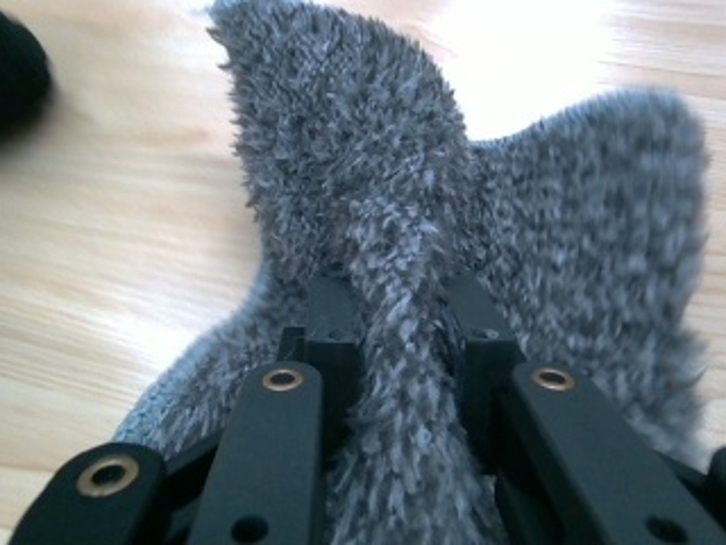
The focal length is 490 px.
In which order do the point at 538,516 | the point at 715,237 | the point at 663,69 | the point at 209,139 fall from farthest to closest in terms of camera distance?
the point at 663,69 > the point at 209,139 > the point at 715,237 > the point at 538,516

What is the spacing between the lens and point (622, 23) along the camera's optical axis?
202 mm

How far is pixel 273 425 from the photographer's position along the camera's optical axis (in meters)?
0.061

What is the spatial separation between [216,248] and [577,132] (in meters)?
0.104

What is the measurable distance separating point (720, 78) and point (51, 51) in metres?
0.257

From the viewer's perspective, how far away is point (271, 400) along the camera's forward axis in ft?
0.216

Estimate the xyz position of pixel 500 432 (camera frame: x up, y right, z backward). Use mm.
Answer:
(-25, 21, -76)

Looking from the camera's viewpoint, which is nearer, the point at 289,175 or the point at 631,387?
the point at 631,387

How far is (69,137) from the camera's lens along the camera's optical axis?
16.6 centimetres

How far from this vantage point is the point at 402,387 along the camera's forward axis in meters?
0.076

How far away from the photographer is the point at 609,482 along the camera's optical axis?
53 mm

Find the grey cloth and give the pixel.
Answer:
(436, 205)

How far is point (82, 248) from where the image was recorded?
140mm

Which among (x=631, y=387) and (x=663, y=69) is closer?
(x=631, y=387)

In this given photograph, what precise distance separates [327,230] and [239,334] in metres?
0.028

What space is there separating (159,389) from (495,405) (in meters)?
0.062

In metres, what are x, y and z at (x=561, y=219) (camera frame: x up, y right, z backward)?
(0.013, 0.048, -0.120)

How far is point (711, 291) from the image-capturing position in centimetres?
13.4
